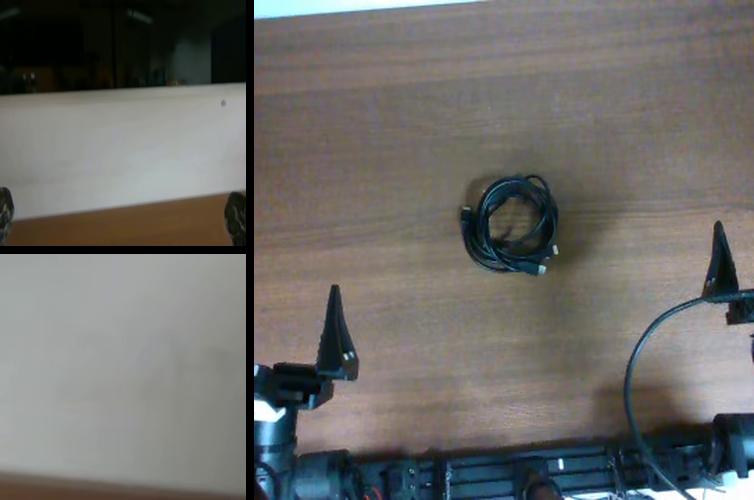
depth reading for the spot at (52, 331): 0.637 metres
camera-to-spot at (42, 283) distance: 0.617 metres
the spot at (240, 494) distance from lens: 0.735 metres
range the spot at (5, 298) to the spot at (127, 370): 0.168 metres
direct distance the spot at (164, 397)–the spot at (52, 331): 0.160 metres
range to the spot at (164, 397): 0.677 metres
